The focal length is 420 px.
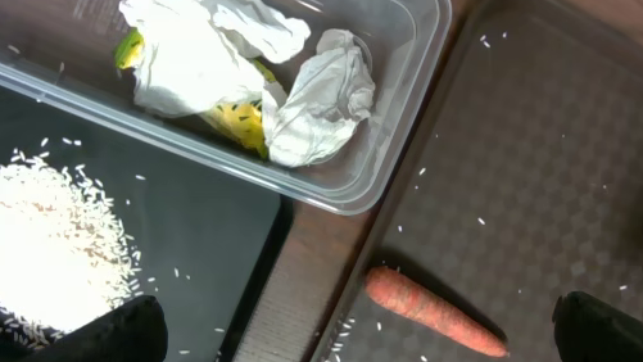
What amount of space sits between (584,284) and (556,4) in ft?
0.748

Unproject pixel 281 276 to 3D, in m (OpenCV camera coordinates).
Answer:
(-0.029, 0.070, 0.313)

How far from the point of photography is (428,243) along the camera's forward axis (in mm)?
316

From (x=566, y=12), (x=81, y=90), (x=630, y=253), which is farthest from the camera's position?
(x=630, y=253)

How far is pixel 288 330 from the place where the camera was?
317 mm

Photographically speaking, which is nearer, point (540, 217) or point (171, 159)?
point (171, 159)

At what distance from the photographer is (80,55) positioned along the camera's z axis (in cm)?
29.0

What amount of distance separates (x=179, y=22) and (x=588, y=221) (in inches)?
13.24

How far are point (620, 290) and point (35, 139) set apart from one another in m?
0.459

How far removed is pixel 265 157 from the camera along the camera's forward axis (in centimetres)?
28.4

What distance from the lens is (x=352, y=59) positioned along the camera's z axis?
27.6 centimetres

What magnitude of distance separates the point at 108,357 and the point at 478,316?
30.2 cm

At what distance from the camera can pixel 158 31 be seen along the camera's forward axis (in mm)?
259

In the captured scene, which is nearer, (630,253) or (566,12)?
(566,12)

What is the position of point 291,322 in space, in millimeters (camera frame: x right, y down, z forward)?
(-21, 105, 316)

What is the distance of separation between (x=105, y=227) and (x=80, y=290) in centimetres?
4.6

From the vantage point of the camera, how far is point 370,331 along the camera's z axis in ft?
1.043

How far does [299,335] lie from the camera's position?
1.042 ft

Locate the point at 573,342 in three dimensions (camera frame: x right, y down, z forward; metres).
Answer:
(0.053, 0.034, 0.085)

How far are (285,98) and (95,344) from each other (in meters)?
0.211

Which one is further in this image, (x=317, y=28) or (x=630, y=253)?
(x=630, y=253)

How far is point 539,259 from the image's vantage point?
32.3 cm

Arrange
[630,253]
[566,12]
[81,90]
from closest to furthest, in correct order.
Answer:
[81,90], [566,12], [630,253]
